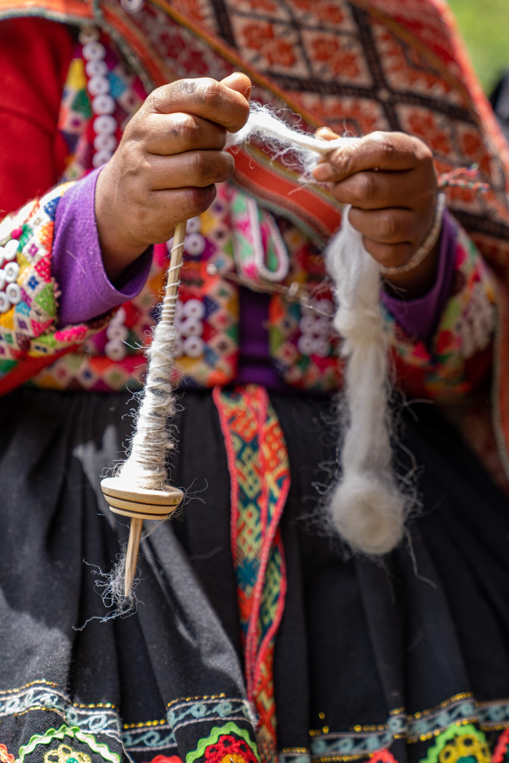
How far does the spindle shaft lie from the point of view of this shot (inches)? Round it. 23
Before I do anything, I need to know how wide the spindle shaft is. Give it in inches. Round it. 2
